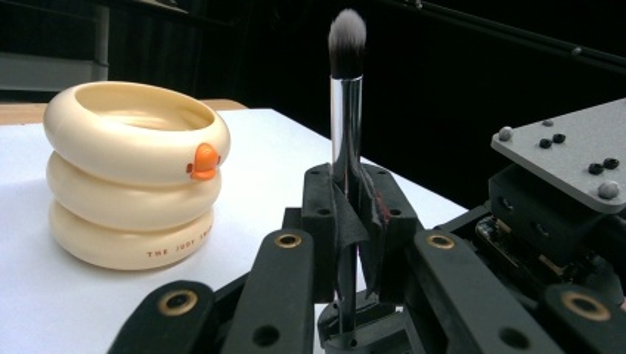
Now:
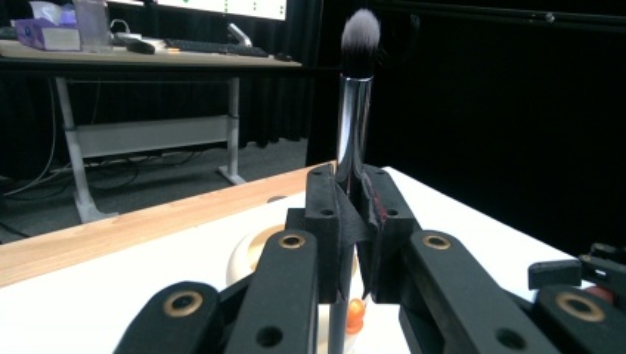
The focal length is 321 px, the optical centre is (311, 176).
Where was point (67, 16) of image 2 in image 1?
out of view
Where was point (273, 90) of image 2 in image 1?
[156, 45]
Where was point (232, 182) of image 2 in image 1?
hidden
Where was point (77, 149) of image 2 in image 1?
out of view
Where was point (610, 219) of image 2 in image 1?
[448, 181]
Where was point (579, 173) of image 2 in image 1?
[430, 143]
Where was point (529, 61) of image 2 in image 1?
[401, 42]
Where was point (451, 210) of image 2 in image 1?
[324, 146]
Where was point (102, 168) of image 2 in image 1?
out of view
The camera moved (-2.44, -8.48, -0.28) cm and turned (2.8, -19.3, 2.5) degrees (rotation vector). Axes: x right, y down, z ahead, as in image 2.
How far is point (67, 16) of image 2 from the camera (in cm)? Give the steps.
In image 1: out of view, so can't triangulate
Estimated depth ~ 95.0 cm
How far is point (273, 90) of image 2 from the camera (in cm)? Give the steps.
In image 1: (156, 45)
Lens distortion: small
Corrected for the turn = (156, 45) rotated by (-2.8, 19.3, -2.5) degrees = (272, 78)
Shift in y = 78 - 90 = -12 px
Pixels from centre = 78 - 176 = -98 px
Depth = (focal length * move down - pixels from centre * move ahead) / shift = (321 * (-8.48) - (-98) * (-0.28)) / (-12) = (-2722.08 - 27.44) / (-12) = -2749.52 / (-12) = 229.1 cm
